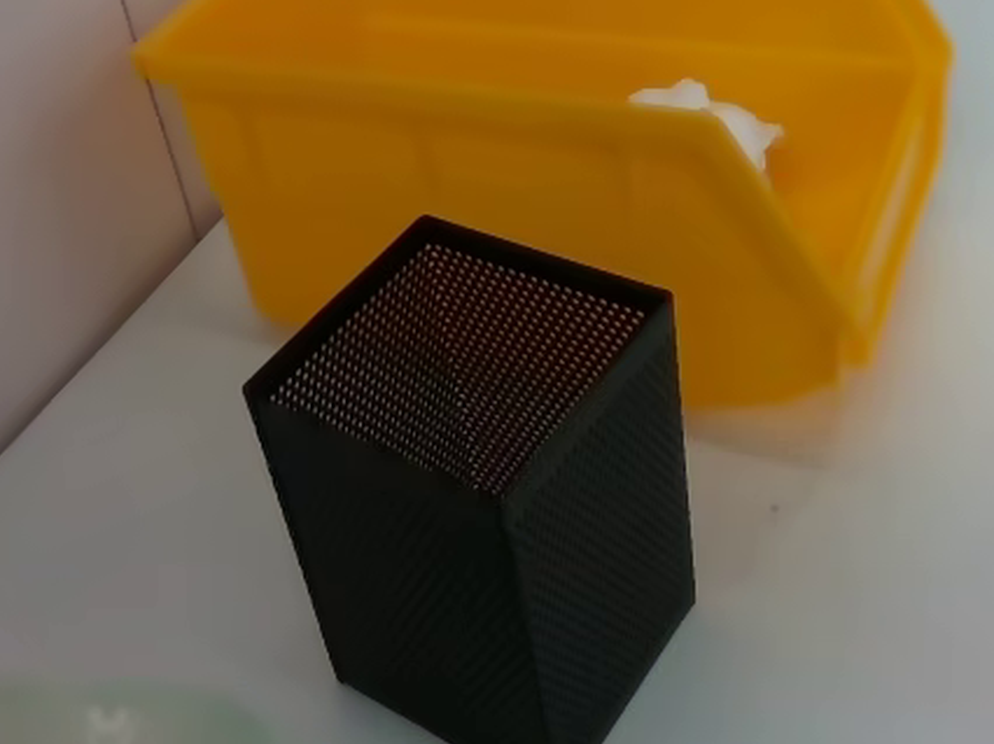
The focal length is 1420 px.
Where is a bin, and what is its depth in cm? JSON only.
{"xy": [432, 43], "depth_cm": 53.2}
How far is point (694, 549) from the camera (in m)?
0.40
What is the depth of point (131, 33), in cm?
51.3
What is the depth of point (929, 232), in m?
0.48
